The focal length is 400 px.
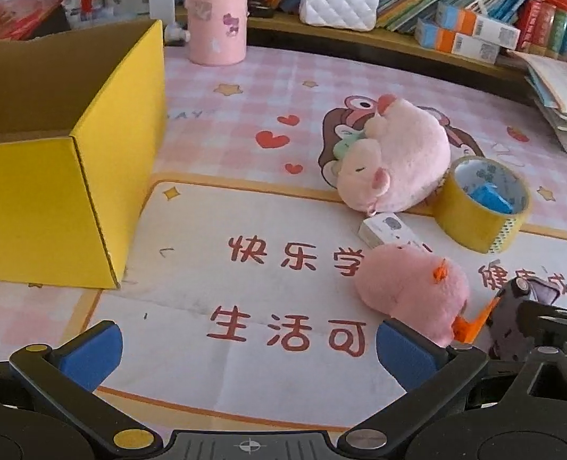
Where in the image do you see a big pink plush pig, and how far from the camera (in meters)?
(394, 153), 0.294 meters

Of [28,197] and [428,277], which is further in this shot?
[428,277]

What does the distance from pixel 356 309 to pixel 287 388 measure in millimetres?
73

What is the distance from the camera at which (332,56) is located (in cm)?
62.7

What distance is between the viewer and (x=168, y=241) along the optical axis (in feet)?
0.93

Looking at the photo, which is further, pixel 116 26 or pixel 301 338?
pixel 116 26

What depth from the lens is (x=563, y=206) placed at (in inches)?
14.93

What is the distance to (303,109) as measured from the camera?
450mm

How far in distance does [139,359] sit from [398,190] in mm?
217

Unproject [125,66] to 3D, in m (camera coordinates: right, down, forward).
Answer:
(-0.103, -0.109, 0.234)

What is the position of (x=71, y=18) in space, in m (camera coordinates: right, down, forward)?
(-0.427, -0.438, 0.645)

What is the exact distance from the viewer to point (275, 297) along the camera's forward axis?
26.0 cm

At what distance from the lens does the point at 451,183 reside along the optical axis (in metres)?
0.31

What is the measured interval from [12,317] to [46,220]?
83mm

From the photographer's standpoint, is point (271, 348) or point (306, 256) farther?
point (306, 256)

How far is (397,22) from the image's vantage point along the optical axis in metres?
0.61

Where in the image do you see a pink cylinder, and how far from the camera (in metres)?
(216, 7), 0.466 metres

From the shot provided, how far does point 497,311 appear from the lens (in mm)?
242

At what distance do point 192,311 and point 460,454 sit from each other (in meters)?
0.21

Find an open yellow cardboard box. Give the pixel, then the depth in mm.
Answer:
(1,175), 172 mm
